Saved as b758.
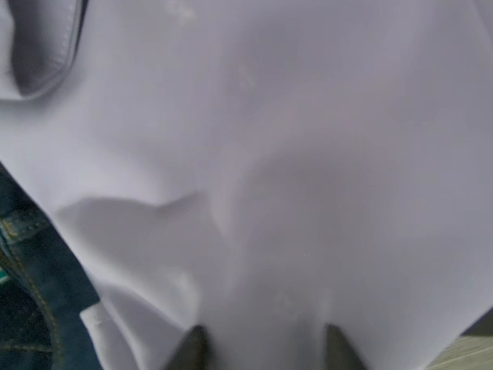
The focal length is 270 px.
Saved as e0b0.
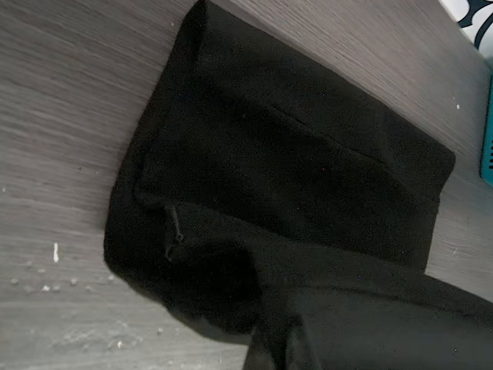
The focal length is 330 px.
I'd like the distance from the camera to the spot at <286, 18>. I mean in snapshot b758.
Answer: Somewhere near 9.9 centimetres.
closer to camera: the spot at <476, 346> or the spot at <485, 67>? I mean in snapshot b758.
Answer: Looks like the spot at <485, 67>.
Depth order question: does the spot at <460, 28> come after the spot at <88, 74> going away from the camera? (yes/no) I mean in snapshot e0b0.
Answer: Yes
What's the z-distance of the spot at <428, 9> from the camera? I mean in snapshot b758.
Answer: Approximately 8.6 centimetres.
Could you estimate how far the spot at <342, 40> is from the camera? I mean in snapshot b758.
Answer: Roughly 9.5 centimetres.
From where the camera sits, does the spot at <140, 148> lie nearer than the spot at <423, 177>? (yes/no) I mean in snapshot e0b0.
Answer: Yes
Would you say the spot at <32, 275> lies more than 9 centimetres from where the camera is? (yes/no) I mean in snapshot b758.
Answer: Yes
